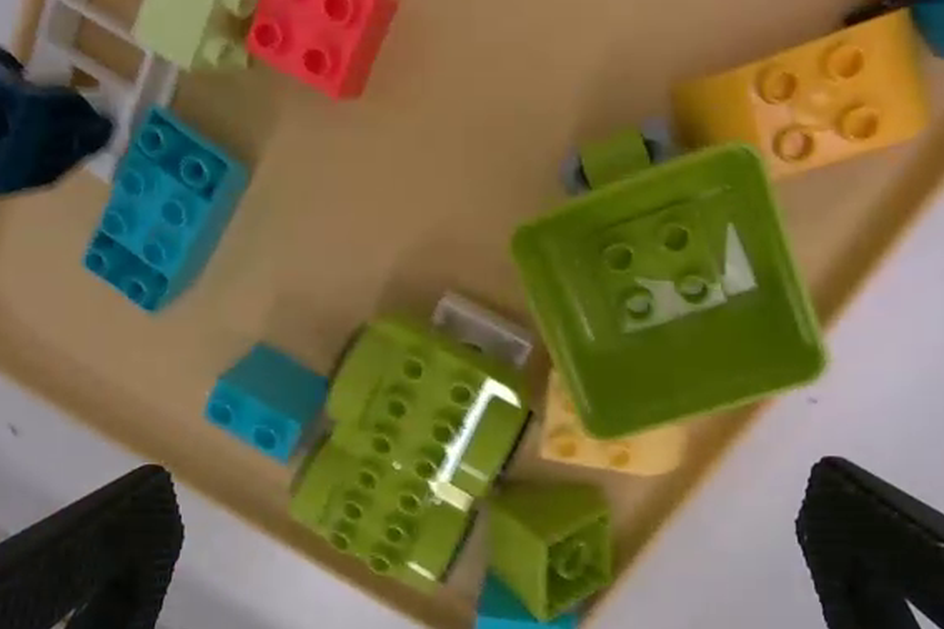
[request] To close the horizontal gap between the open-topped green block at 665,300 and the gripper by moving only the open-topped green block at 665,300, should it be shifted left or right?
[reply] left
[request] If a vertical crop line were drawn between the open-topped green block at 665,300 and the yellow brick at 808,94, which side, right or left, should you keep to retain the yellow brick at 808,94?
[reply] right
[request] Which direction in the picture, left or right, would the red brick at 325,25 travel if it were pushed directly toward the gripper?
[reply] right
[request] If you pan a magnifier upward starting at the photo's bottom edge, which of the open-topped green block at 665,300 or the red brick at 325,25 does it pass over first?
[reply] the open-topped green block
[request] Which side of the gripper, left or right, faces toward the small blue brick at 265,400 in the camera image?
[reply] left
